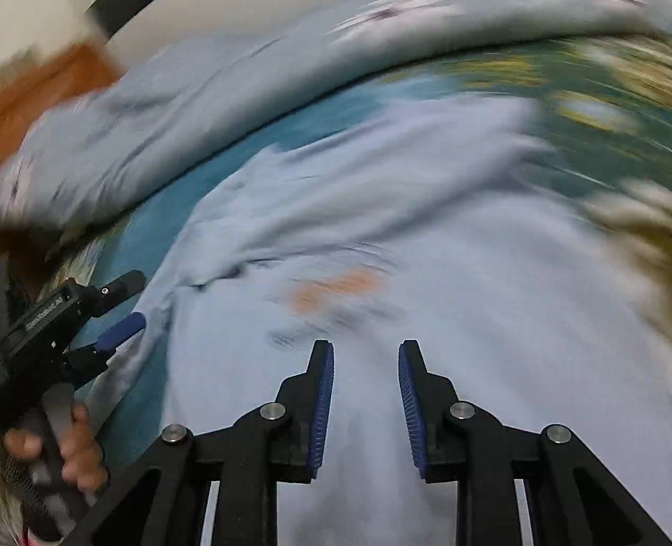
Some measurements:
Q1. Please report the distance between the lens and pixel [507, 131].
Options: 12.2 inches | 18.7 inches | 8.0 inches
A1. 8.0 inches

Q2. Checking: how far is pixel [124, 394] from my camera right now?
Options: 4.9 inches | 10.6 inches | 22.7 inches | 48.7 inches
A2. 10.6 inches

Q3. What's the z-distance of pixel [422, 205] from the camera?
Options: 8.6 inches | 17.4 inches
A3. 8.6 inches

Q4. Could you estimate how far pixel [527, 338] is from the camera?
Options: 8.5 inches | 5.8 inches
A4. 5.8 inches

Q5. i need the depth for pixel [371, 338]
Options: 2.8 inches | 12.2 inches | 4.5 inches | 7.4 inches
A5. 7.4 inches

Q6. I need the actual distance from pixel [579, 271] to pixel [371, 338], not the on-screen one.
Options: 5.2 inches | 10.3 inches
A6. 5.2 inches

